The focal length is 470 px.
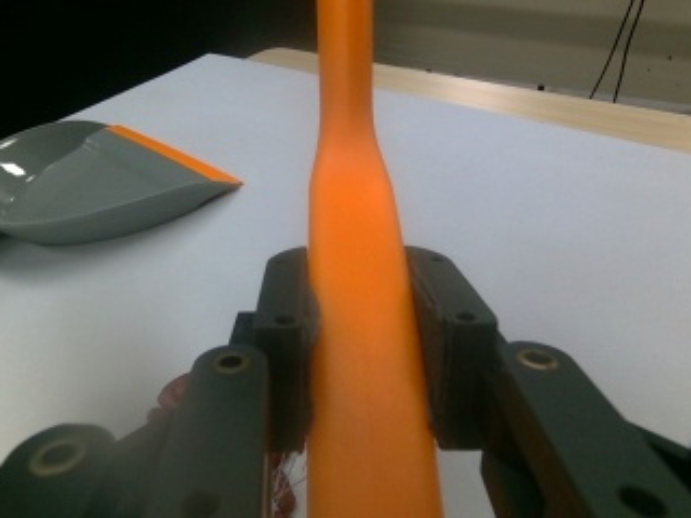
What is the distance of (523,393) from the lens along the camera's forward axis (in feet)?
0.208

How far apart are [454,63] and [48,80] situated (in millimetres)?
1149

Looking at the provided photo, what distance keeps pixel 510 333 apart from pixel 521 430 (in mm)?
156

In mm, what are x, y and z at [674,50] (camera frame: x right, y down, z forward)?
(767, -488, 1146)

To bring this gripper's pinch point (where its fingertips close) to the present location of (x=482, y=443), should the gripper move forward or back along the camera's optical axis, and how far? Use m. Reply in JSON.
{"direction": "back", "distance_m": 0.036}

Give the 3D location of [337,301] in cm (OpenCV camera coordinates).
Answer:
(-0.2, 0.8, 9.3)

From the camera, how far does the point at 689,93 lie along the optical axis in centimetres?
118.7

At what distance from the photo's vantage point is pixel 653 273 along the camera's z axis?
0.231 metres

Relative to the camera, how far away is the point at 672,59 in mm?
1159

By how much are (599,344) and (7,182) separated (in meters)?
0.384

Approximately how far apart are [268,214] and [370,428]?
0.228 m

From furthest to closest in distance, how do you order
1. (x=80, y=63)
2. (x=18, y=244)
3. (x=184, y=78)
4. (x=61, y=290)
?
(x=80, y=63) → (x=184, y=78) → (x=18, y=244) → (x=61, y=290)

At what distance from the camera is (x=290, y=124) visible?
38.8cm

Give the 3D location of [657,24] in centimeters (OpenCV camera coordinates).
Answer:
(71.9, -54.3, 113.0)

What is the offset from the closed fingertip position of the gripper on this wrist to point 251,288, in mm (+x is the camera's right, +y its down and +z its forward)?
(-50, 9, 130)

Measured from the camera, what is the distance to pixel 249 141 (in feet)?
1.215

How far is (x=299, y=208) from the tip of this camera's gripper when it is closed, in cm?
18.9

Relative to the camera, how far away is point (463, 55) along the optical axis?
1.410 m

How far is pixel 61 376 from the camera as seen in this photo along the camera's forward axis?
0.208 metres

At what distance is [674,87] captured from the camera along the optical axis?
1192mm

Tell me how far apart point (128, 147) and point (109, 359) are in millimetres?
219

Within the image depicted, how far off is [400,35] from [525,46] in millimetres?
385

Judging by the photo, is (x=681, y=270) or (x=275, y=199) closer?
(x=681, y=270)

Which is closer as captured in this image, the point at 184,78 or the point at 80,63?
the point at 184,78

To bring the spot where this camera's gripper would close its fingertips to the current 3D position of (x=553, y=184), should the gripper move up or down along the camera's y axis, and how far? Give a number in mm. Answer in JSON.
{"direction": "up", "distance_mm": 51}

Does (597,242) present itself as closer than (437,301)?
No

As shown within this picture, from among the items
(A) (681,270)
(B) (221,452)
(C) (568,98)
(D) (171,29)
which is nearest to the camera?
(B) (221,452)
